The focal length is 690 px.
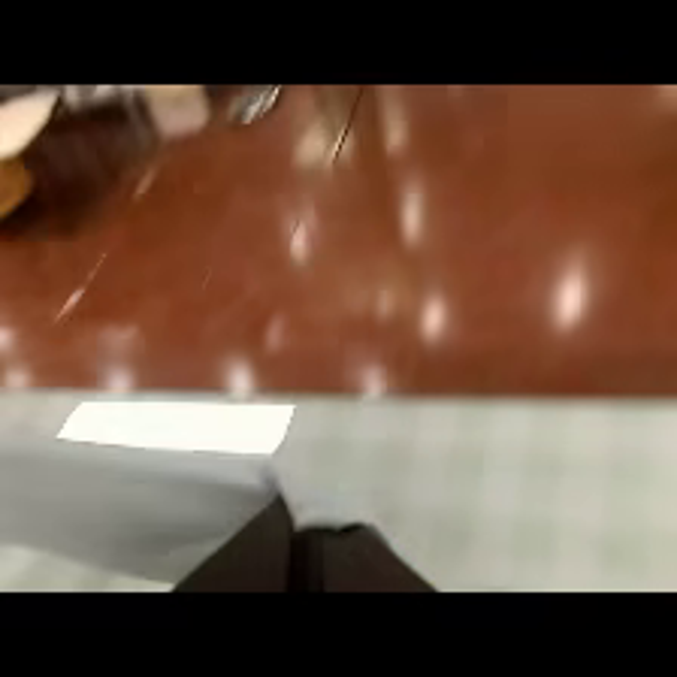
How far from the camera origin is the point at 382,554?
0.481ft

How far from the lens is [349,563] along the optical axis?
0.482 feet

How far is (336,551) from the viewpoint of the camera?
0.514 ft
